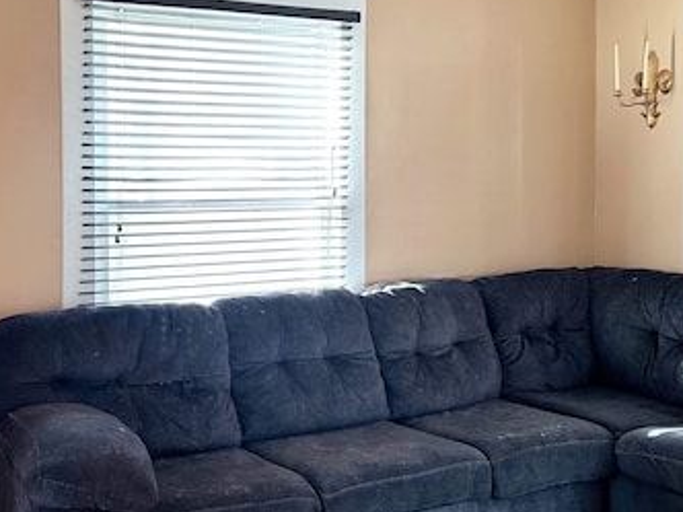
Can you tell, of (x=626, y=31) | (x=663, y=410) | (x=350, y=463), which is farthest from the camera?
(x=626, y=31)

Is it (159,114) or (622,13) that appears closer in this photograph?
(159,114)

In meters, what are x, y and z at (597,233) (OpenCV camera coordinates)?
(1.27, -0.12, 4.87)

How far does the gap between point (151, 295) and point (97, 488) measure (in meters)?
1.16

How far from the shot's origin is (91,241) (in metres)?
3.42

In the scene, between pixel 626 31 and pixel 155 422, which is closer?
pixel 155 422

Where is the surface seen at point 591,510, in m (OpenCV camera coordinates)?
(0.91, 0.93, 3.62)

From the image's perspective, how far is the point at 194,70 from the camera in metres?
3.56

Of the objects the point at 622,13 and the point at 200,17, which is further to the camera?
the point at 622,13

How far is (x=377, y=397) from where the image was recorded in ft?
11.9

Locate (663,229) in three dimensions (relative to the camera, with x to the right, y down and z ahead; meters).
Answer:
(1.48, -0.13, 4.52)

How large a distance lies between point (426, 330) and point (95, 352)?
4.52 ft

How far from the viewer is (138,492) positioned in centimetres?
256

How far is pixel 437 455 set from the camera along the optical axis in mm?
3206

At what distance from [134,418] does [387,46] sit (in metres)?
1.96

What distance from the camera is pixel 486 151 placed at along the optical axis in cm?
445

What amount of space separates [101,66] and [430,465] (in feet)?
5.99

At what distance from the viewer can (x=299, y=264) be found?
12.8 ft

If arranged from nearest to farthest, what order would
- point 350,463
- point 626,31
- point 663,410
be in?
point 350,463 → point 663,410 → point 626,31

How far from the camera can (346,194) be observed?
4.02 metres

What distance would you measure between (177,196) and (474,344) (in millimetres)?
1383

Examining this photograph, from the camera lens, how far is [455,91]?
432 centimetres

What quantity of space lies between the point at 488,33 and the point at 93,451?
2.80m
